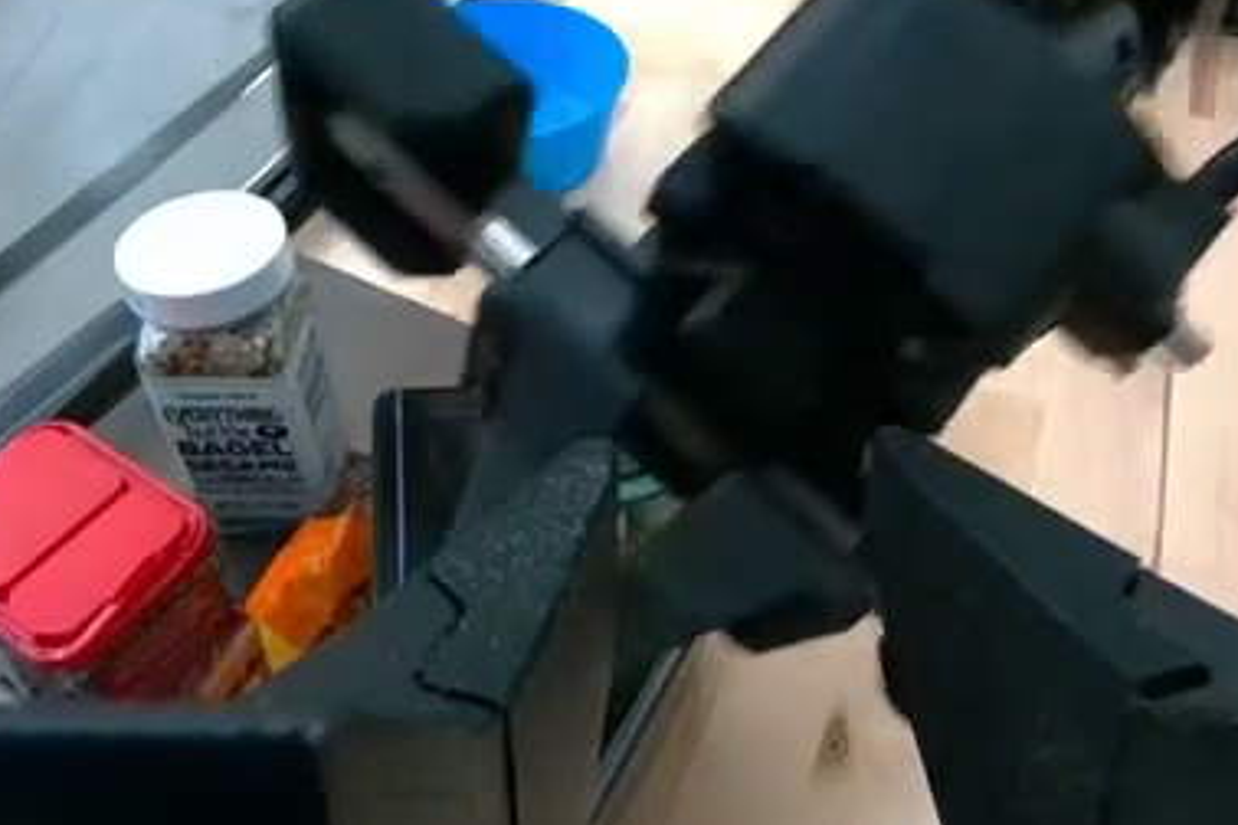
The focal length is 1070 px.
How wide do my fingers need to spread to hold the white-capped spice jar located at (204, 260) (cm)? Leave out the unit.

4.8

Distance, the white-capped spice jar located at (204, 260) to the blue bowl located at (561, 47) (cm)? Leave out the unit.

26.1

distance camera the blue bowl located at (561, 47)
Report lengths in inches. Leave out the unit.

20.0

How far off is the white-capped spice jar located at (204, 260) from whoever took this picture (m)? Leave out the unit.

0.283

